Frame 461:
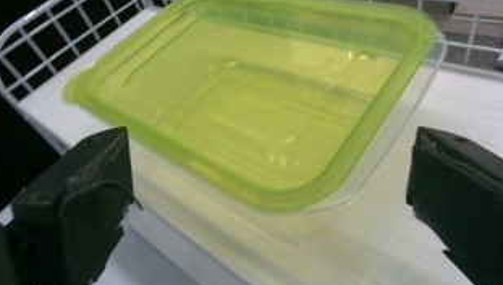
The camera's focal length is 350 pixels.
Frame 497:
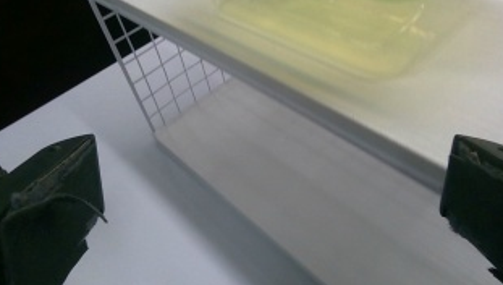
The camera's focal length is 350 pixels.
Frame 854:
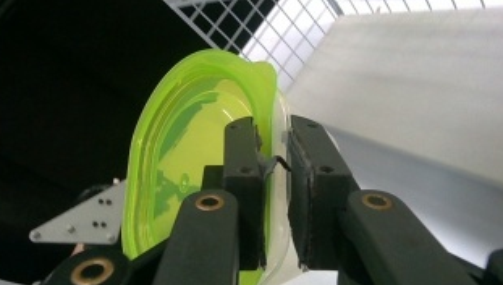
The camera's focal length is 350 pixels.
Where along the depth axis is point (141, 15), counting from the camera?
1.151m.
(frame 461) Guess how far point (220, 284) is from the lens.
0.337m.
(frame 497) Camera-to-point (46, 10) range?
1.052m.
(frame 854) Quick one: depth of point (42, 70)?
1.057m.
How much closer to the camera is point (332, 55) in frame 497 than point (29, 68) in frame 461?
0.890m.
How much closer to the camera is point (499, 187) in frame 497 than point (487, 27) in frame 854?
0.225m.
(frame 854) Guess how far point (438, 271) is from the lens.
0.055m.
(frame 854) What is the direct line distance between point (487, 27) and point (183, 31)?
1.083m.
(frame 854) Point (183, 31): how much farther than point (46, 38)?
0.208m.
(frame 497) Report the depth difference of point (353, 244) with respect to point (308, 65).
0.134m.
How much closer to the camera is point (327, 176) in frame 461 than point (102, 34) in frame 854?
1.008m.
